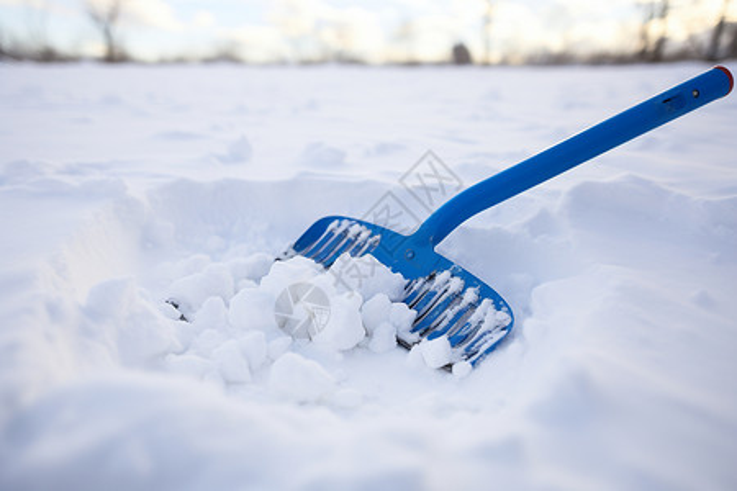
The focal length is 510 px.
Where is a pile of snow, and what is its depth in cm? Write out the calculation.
Location: (280, 323)
Opposite edges: (100, 306), (415, 313)
Span in the image = sqrt((415 - 100)^2 + (313 - 306)^2) = 315 px
True span: about 41.1 cm
Depth = focal length * true span / span in the image = 510 * 41.1 / 315 = 66.5 cm
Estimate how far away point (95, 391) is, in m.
0.44
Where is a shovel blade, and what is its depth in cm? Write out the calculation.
Location: (423, 287)
Opposite edges: (316, 221), (503, 337)
Span in the image = sqrt((503 - 316)^2 + (337 - 221)^2) = 220 px
True span: about 31.0 cm
Depth = focal length * true span / span in the image = 510 * 31.0 / 220 = 71.9 cm
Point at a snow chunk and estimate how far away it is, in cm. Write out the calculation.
Location: (343, 323)
Opposite edges: (334, 349), (352, 293)
Span in the image = sqrt((352 - 334)^2 + (349 - 293)^2) = 59 px
True span: about 7.5 cm
Depth = focal length * true span / span in the image = 510 * 7.5 / 59 = 64.8 cm
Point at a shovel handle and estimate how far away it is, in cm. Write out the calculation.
Location: (577, 153)
Opposite edges: (413, 234), (731, 74)
Span in the image = sqrt((731 - 413)^2 + (234 - 74)^2) = 356 px
True span: about 47.3 cm
Depth = focal length * true span / span in the image = 510 * 47.3 / 356 = 67.8 cm
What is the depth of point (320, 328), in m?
0.67
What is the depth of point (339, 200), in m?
0.96
